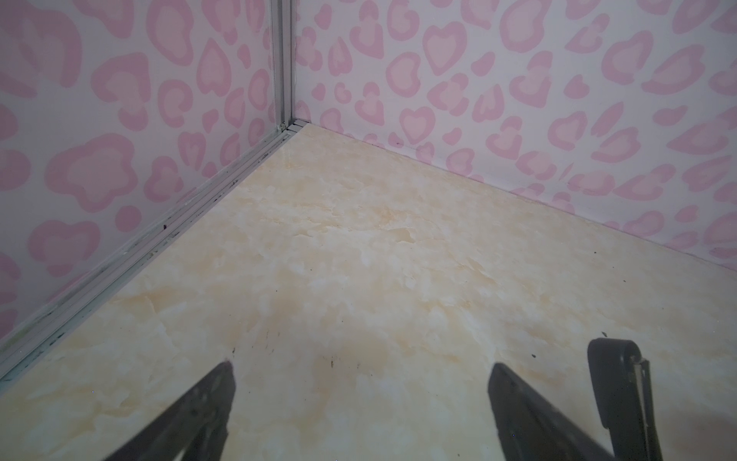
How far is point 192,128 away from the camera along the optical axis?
0.397m

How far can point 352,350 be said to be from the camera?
26.7cm

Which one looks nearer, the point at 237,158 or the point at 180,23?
the point at 180,23

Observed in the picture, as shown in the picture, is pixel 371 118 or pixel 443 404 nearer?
pixel 443 404

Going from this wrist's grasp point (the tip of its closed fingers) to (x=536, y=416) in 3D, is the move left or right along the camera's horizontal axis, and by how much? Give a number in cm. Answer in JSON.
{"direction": "right", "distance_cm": 4.8}

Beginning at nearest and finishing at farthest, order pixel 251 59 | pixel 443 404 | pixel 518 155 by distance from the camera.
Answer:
pixel 443 404 < pixel 251 59 < pixel 518 155

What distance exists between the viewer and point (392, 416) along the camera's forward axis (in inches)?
9.25

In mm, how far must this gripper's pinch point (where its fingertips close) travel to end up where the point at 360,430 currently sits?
171

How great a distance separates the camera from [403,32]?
1.497 ft

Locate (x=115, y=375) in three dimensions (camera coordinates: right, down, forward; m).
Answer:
(-0.207, 0.116, 0.218)

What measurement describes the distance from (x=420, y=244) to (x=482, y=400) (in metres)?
0.192

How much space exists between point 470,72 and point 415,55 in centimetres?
10.3

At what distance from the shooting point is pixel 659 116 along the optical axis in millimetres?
418

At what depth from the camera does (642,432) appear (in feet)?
0.614

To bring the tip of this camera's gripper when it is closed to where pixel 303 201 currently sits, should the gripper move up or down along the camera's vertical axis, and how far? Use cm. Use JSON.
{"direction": "up", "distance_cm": 9.2}

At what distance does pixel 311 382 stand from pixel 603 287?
44.7 centimetres

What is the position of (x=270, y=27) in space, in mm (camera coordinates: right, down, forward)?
(-167, -355, 485)

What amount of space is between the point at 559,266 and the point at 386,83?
1.415ft

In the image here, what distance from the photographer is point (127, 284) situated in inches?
10.65

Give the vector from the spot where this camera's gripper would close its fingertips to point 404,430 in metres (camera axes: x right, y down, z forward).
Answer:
(0.041, 0.116, 0.135)

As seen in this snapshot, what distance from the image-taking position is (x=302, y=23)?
497mm

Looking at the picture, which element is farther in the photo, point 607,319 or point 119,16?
point 607,319

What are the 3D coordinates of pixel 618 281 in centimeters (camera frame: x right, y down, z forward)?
(41.2, 7.7, 40.7)

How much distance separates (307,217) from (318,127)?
0.271 m

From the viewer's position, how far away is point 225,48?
407 mm

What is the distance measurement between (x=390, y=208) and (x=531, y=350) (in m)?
0.256

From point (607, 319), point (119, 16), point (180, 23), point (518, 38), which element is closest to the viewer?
point (119, 16)
